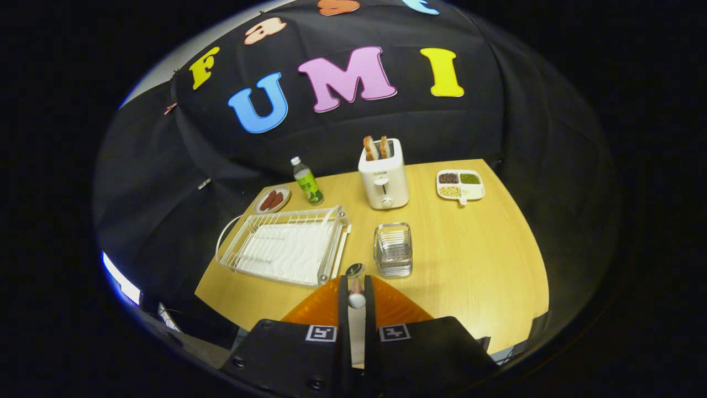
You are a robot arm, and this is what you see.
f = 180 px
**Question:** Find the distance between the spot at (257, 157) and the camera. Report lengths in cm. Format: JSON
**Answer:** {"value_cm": 84.5}

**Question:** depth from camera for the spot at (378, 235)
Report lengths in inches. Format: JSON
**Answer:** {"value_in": 14.5}

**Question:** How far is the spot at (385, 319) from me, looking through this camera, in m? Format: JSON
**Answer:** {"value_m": 0.077}

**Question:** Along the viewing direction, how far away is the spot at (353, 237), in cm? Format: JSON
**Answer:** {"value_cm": 48.7}

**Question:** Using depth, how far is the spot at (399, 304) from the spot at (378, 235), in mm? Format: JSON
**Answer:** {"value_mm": 276}

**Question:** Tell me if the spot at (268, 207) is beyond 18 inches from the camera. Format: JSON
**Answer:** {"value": true}

